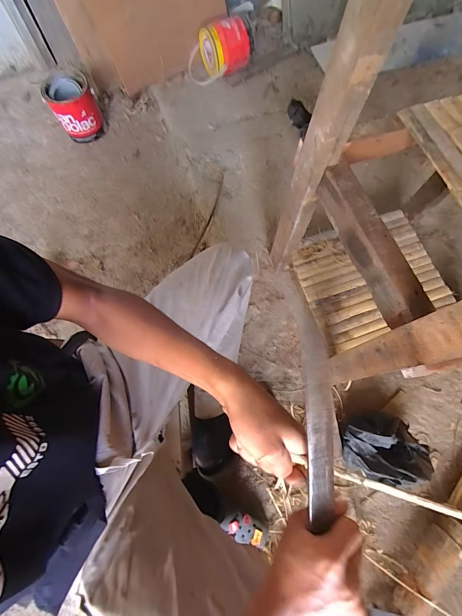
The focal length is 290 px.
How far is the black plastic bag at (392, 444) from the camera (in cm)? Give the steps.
Endpoints: (340, 435), (433, 466)
Real size ~ 23.0 cm
Apparent size = sqrt((433 - 340)**2 + (466 - 435)**2) = 98 px
Depth = focal length * real size / apparent size = 290 * 23.0 / 98 = 68.1 cm
